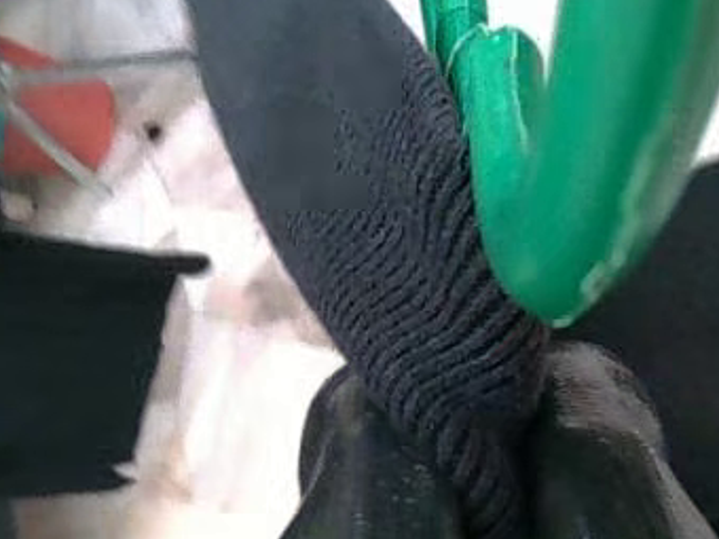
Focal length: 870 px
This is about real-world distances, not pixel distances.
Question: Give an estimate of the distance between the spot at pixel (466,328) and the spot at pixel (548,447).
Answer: 11 millimeters

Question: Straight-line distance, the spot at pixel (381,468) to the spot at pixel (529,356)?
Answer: 14 millimeters

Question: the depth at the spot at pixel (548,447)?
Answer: 66 millimeters

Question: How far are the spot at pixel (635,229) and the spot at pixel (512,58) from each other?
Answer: 17 millimeters

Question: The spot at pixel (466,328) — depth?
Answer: 67 millimeters

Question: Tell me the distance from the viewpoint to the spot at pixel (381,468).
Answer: 64 millimeters

